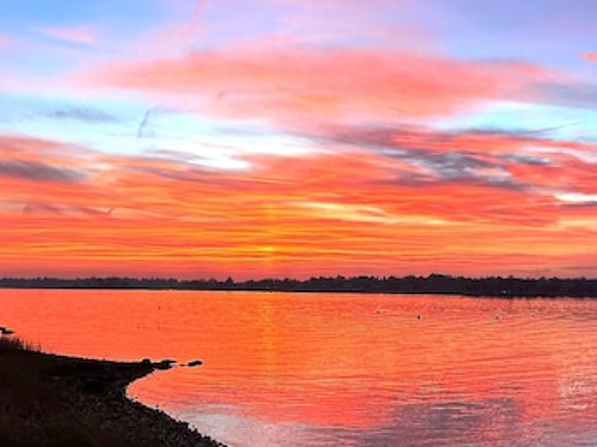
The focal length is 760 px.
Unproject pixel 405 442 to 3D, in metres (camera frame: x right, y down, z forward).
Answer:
(4.52, 9.28, 31.69)

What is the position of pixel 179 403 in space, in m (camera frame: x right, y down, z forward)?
(-6.60, 10.08, 42.60)

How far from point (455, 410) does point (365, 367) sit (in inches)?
907

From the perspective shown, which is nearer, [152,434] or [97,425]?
[97,425]

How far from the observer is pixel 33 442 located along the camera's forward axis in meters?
15.2

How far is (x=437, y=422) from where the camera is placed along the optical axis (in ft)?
121

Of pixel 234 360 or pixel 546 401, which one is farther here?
pixel 234 360

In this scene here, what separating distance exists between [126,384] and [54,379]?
1252cm

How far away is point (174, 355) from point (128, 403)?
43117mm

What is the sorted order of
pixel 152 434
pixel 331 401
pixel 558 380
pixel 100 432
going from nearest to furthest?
1. pixel 100 432
2. pixel 152 434
3. pixel 331 401
4. pixel 558 380

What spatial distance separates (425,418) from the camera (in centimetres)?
3793

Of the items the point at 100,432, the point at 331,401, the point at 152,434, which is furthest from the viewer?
the point at 331,401

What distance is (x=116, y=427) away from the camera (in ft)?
70.3

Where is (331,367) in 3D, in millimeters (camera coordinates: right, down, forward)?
(2805, 12218, 64077)

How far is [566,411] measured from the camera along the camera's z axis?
40.6 m

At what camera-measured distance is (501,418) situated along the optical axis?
38106mm

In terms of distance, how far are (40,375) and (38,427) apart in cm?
1500

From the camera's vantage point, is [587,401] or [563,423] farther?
[587,401]

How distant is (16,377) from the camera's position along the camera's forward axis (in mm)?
26158

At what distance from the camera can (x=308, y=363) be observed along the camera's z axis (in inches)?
2637

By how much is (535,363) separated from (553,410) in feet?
90.0

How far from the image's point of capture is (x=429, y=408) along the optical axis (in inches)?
1627

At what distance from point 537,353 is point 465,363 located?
15.5 m
